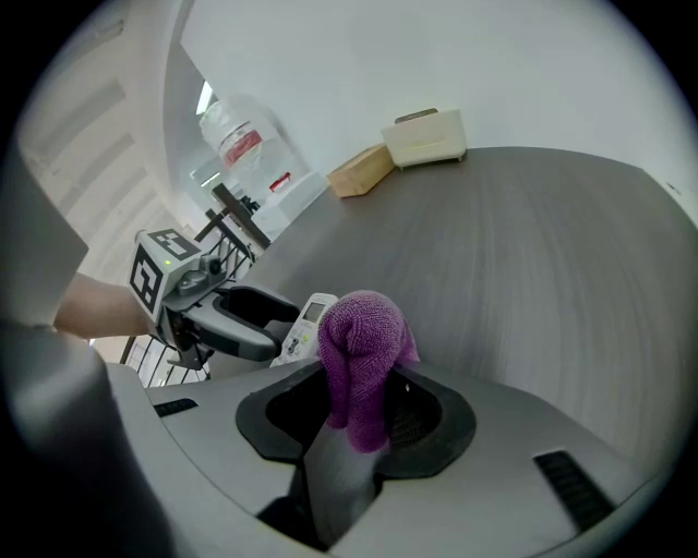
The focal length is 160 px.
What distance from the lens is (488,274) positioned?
14.4 centimetres

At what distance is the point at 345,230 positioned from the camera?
33.7 cm

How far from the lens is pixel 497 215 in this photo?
179 mm

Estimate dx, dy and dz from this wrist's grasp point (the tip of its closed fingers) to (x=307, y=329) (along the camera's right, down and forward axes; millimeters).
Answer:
(-47, 9, 79)

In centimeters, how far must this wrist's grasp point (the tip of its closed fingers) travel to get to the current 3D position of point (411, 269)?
13.5

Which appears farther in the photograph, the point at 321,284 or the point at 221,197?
the point at 221,197

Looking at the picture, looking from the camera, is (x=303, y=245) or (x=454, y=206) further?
(x=303, y=245)

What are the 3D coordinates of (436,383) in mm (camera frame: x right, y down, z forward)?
(39, 50, 64)

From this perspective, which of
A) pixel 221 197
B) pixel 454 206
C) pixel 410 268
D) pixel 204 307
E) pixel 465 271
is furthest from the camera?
pixel 221 197

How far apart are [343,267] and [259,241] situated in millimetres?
2117

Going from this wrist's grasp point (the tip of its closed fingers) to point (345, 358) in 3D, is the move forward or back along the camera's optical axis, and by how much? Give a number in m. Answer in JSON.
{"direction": "back", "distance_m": 0.019}

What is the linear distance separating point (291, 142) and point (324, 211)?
454 millimetres

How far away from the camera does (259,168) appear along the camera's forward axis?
519 millimetres

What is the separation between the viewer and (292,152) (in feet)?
1.941

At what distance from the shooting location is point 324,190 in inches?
26.58

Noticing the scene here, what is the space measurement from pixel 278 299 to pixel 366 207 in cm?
27.9

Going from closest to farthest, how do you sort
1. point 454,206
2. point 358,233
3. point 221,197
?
1. point 454,206
2. point 358,233
3. point 221,197

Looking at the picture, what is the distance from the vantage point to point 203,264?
0.492 ft

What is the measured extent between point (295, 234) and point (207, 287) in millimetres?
348

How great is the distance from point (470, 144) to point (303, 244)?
22.20 inches

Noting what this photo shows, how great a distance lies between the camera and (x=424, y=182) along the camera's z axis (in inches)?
12.78

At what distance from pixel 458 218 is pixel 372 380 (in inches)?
9.51

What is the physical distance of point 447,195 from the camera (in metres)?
0.257

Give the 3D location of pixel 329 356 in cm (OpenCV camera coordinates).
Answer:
(-1.3, 4.6, 8.8)

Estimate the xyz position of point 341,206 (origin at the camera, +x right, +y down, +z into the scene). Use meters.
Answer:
(-0.032, -0.199, 0.440)

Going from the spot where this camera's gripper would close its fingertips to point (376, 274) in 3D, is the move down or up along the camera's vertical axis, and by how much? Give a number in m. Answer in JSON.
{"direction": "up", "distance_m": 0.057}
